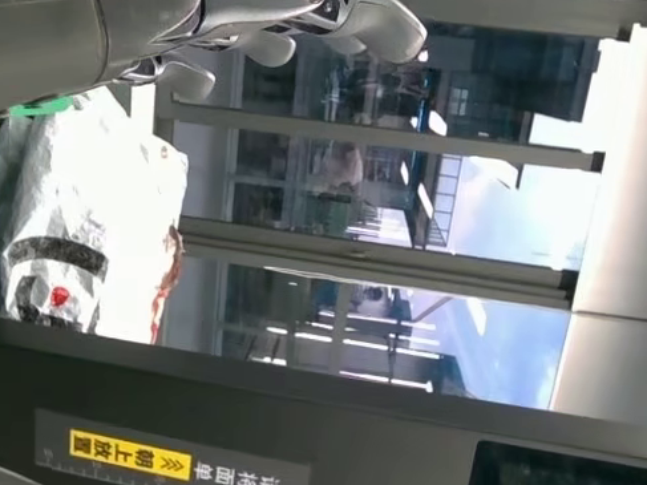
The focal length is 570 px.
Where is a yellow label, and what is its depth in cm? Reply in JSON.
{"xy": [93, 447], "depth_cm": 41.6}
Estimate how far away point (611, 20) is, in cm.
203.4
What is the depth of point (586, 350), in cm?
217.9
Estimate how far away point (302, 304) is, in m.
2.489
